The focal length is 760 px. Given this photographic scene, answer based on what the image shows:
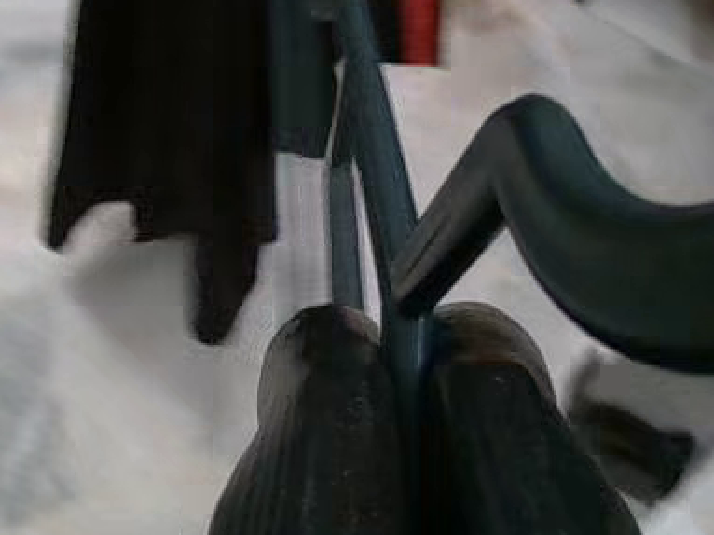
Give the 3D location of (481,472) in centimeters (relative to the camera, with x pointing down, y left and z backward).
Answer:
(1.7, -1.1, -6.4)

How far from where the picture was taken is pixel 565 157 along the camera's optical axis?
0.065 m

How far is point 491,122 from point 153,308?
2.662ft

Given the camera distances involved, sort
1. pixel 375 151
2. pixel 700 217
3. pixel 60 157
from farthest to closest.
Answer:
pixel 60 157, pixel 375 151, pixel 700 217

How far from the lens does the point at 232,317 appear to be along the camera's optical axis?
2.185 feet

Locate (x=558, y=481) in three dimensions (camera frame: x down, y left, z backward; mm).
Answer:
(18, -17, -63)

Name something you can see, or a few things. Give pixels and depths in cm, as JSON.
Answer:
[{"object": "hook", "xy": [670, 267], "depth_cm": 5.6}]

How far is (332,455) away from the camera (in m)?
0.063

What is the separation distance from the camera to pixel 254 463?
6.7 cm

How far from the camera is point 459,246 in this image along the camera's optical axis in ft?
0.248

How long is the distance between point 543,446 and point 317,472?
0.020m

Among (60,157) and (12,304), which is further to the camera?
(12,304)

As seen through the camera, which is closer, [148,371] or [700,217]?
[700,217]

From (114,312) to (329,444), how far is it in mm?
818

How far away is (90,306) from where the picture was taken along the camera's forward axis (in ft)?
2.736

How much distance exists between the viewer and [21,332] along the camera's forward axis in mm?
813

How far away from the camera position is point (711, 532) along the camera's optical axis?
0.819 m

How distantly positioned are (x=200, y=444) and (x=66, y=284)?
9.42 inches
